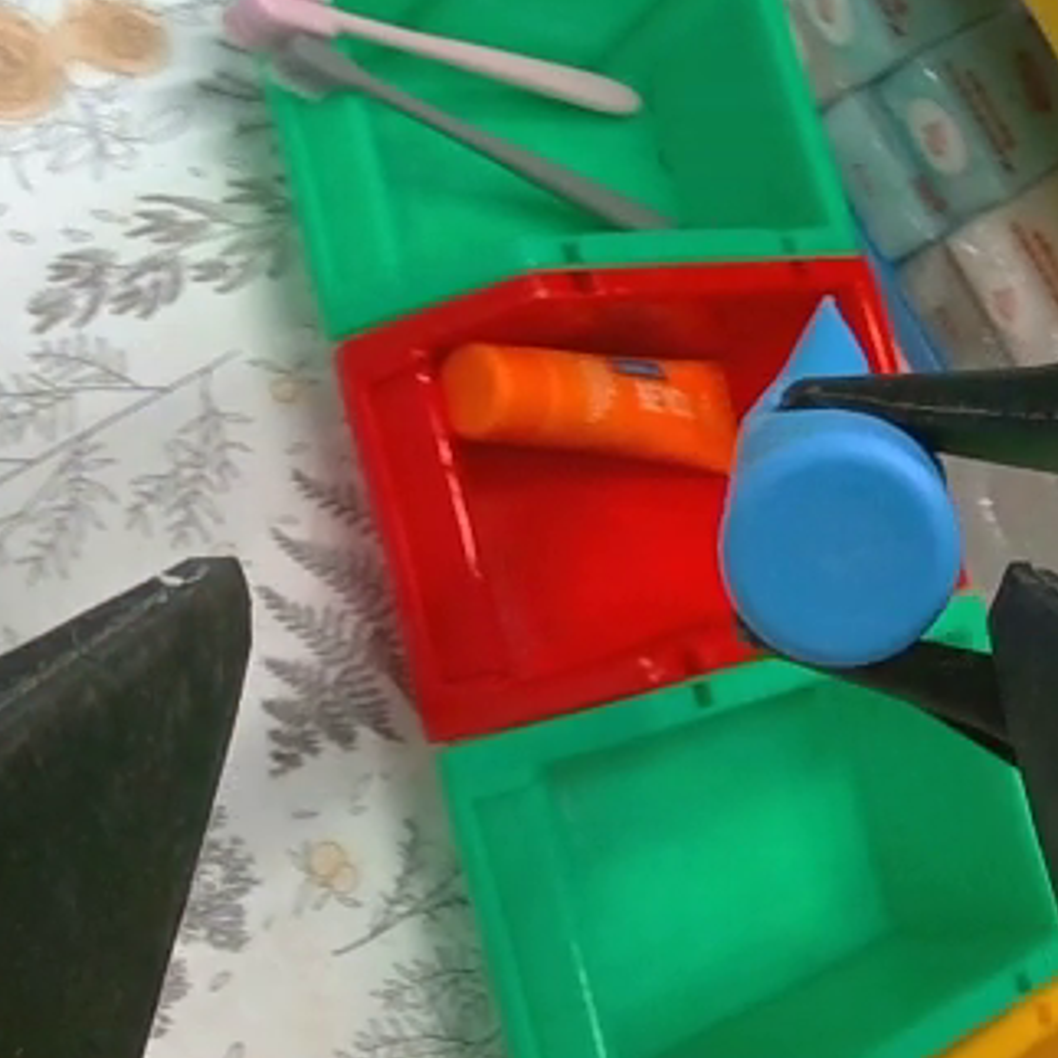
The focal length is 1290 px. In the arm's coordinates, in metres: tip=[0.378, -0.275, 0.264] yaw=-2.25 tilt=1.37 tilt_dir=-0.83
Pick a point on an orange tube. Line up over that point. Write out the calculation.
Orange tube: at (581, 397)
Where the gripper would land: (87, 832)
Offset right in the image ≈ 0.107 m
Offset up in the image ≈ 0.132 m
Image right, in the arm's axes = (cos(yaw), sin(yaw)) = (cos(-2.25), sin(-2.25)) = (-0.628, -0.778)
Image up, in the arm's axes = (-sin(yaw), cos(yaw)) = (0.778, -0.628)
Move = offset right · image right + offset up · image up = 0.107 · (-0.628, -0.778) + 0.132 · (0.778, -0.628) = (0.036, -0.166) m
New position = tip + move = (0.378, -0.275) + (0.036, -0.166) = (0.414, -0.441) m
Length of the move = √(0.036² + (-0.166)²) = 0.170 m
Lined up to begin with (within 0.02 m)? 0.170 ≥ 0.02, so no
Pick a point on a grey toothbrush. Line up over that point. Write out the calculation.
Grey toothbrush: at (463, 119)
Where the gripper would land: (87, 832)
Offset right in the image ≈ 0.066 m
Offset up in the image ≈ 0.225 m
Image right, in the arm's axes = (cos(yaw), sin(yaw)) = (cos(-2.25), sin(-2.25)) = (-0.628, -0.778)
Image up, in the arm's axes = (-sin(yaw), cos(yaw)) = (0.778, -0.628)
Move = offset right · image right + offset up · image up = 0.066 · (-0.628, -0.778) + 0.225 · (0.778, -0.628) = (0.134, -0.193) m
New position = tip + move = (0.378, -0.275) + (0.134, -0.193) = (0.512, -0.468) m
Length of the move = √(0.134² + (-0.193)²) = 0.235 m
Lined up to begin with (within 0.02 m)? 0.235 ≥ 0.02, so no
